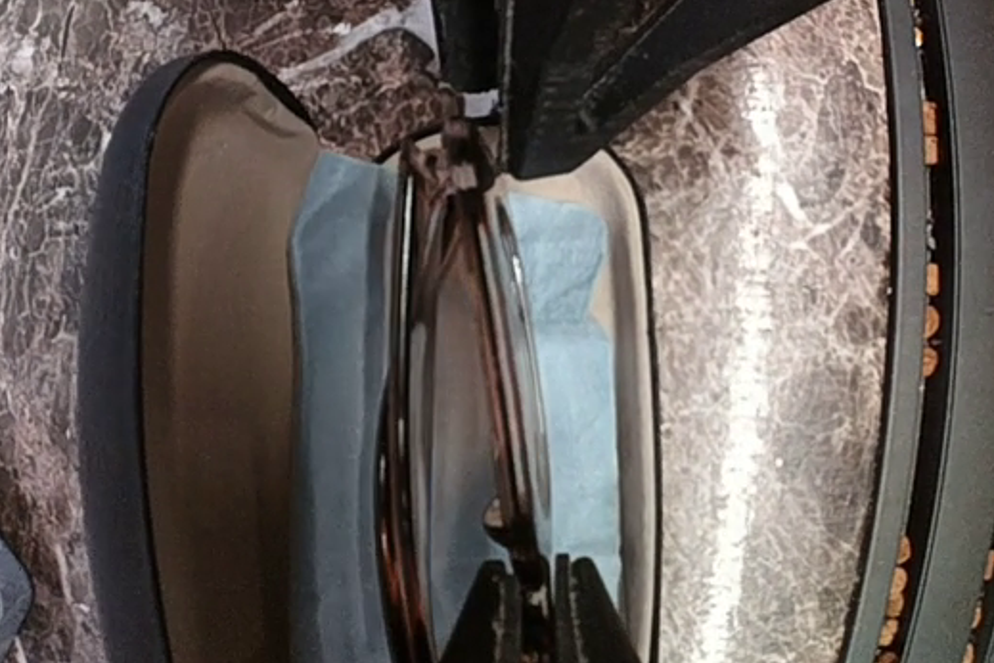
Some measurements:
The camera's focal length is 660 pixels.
Side of the pale blue cleaning cloth seen at (341,232) with respect to the end effector: left or right? My answer: left.
Using the camera on the wrist, should the hand be nudged up or down to point right at the pale blue cleaning cloth seen at (341,232)? Should be up.
Still short of the pale blue cleaning cloth seen at (341,232) after the jaws advance 0.04 meters straight ahead? True or false? true
